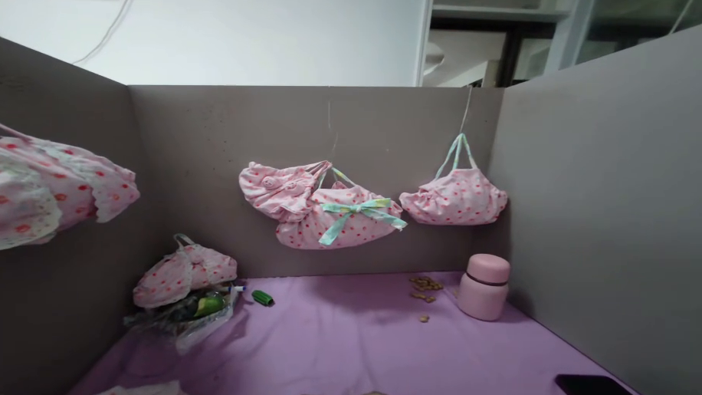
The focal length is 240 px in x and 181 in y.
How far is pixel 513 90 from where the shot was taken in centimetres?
55.9

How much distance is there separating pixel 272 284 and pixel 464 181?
0.55 m

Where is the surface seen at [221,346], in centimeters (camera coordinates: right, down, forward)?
(-22.4, 34.4, 38.1)

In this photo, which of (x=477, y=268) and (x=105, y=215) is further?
(x=477, y=268)

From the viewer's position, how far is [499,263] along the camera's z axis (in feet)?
1.67

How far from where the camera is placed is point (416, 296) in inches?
22.84

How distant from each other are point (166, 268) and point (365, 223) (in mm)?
413

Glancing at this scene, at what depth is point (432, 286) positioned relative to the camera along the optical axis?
0.63m

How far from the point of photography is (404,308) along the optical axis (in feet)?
1.74

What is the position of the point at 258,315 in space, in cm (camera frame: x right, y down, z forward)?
(-19.2, 32.4, 46.7)

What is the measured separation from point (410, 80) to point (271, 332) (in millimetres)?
2441

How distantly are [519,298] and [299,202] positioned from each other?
0.55 m

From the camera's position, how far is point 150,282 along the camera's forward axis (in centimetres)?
39.8

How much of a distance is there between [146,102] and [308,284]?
2.123ft

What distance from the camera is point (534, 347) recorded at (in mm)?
456

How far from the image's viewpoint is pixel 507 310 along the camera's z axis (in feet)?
1.83

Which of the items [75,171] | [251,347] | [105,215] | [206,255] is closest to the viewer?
[75,171]

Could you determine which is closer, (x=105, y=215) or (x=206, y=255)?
(x=105, y=215)

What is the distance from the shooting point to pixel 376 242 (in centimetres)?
65.3

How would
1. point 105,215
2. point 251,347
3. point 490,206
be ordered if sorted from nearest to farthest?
point 105,215, point 251,347, point 490,206

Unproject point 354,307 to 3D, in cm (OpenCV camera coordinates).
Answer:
(0.6, 31.8, 51.9)

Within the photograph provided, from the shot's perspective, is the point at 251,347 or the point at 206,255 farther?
the point at 206,255

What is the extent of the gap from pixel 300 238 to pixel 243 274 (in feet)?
0.92
